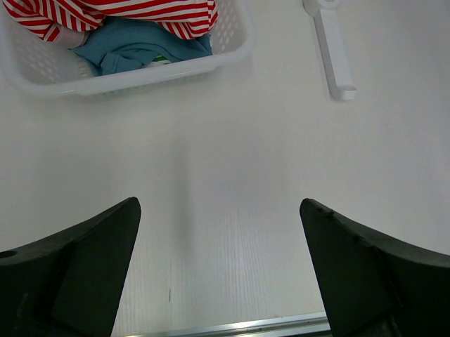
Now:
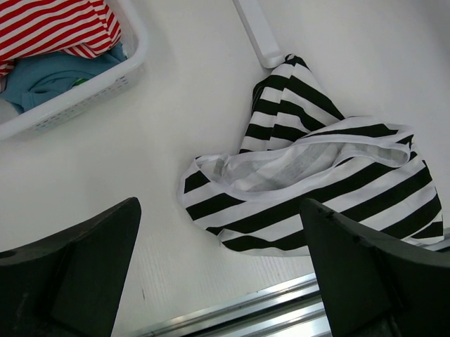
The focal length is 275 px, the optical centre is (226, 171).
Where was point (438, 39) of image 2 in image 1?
out of view
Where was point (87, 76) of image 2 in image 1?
[166, 55]
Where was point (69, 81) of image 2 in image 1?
[153, 55]
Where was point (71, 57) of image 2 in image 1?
[162, 32]
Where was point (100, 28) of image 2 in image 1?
[204, 13]
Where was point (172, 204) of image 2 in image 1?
[220, 208]
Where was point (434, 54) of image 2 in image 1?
out of view
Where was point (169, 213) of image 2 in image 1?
[214, 215]
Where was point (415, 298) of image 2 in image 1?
on the gripper
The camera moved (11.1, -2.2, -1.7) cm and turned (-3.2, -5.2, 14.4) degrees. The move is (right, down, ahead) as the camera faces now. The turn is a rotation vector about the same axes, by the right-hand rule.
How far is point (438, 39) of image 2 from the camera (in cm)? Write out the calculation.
In image 1: out of view, so can't triangulate
Depth by eye ≈ 45.1 cm
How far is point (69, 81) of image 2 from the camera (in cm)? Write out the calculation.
In image 1: (153, 55)
Lens distortion: small
Corrected for the turn = (153, 55) rotated by (3.2, 5.2, -14.4) degrees = (149, 59)
Disparity in x = 149 - 69 = 80 px
Pixels from centre = 149 - 226 = -77 px
Depth = (focal length × move right - pixels from centre × move ahead) / disparity = (275 × 11.1 - (-77) × (-1.7)) / 80 = (3052.5 - 130.9) / 80 = 2921.6 / 80 = 36.5 cm
